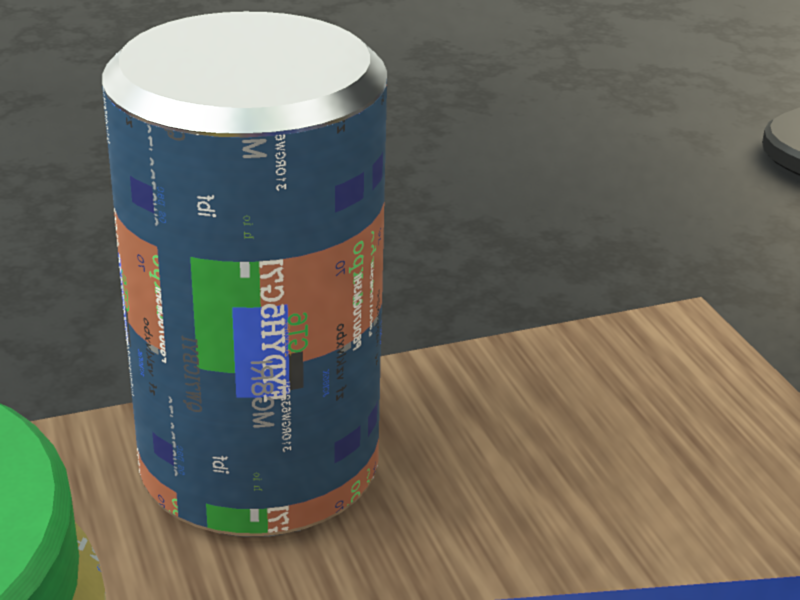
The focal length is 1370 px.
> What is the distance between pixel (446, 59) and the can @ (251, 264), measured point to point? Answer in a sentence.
The Euclidean distance from pixel (446, 59) to the can @ (251, 264) measures 35.2 cm.
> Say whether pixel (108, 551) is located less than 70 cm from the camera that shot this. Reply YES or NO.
YES
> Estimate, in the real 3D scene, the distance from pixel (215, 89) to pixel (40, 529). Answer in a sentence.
The estimated distance from pixel (40, 529) to pixel (215, 89) is 14.6 cm.
